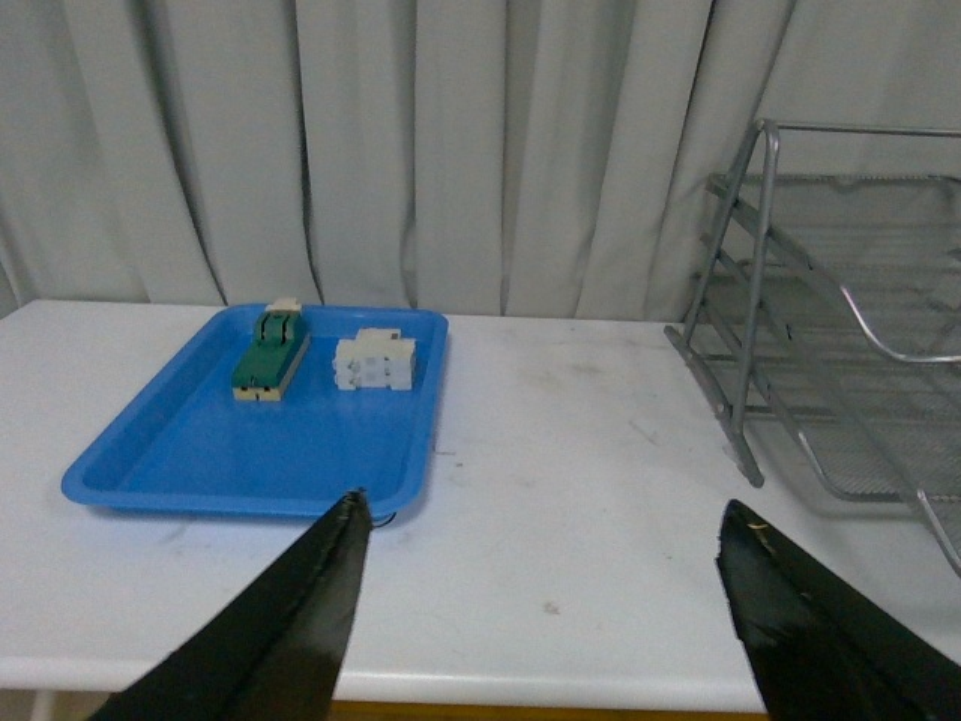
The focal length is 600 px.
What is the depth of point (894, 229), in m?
0.637
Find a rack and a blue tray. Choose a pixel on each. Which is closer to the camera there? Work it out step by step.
Rack: pixel (805, 359), depth: about 44.5 cm
Blue tray: pixel (188, 449), depth: about 50.9 cm
Comparison: 44.5 < 50.9
Closer: rack
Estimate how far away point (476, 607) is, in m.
0.385
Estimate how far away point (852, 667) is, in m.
0.068
